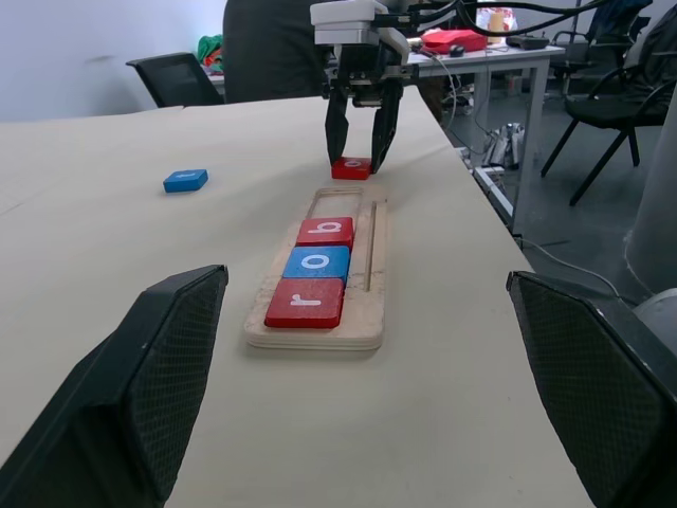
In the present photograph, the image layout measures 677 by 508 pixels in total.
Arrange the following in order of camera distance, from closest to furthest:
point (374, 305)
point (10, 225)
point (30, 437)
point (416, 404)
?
1. point (30, 437)
2. point (416, 404)
3. point (374, 305)
4. point (10, 225)

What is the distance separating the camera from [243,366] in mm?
165

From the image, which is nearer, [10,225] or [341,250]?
[341,250]

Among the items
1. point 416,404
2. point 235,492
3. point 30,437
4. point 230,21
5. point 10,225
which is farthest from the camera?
point 230,21

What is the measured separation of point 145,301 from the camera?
0.074 meters

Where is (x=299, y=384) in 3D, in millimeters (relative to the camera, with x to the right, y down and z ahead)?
(-14, 48, 154)

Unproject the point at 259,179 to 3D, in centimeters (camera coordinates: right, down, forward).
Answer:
(-6.8, -6.7, 35.9)

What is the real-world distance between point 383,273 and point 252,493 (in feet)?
0.396

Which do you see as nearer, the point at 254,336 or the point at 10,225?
the point at 254,336

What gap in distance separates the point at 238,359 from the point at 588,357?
0.131 meters

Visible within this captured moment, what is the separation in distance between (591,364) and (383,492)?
72 millimetres

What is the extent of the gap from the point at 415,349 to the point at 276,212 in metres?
0.165

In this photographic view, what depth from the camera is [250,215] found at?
294mm

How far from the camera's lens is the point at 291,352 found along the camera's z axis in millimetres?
170

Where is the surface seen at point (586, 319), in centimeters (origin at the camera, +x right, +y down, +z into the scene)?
(4.3, 1.1, 7.1)

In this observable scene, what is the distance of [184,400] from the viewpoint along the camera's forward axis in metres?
0.074

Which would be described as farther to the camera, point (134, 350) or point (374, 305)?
point (374, 305)

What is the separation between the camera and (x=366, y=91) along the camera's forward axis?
34.5cm

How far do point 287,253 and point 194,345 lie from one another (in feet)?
0.508

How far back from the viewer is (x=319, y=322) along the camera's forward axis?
0.174 meters

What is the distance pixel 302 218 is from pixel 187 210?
0.335 ft

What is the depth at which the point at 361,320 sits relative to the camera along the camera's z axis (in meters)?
0.177

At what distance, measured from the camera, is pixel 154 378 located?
6.3 centimetres
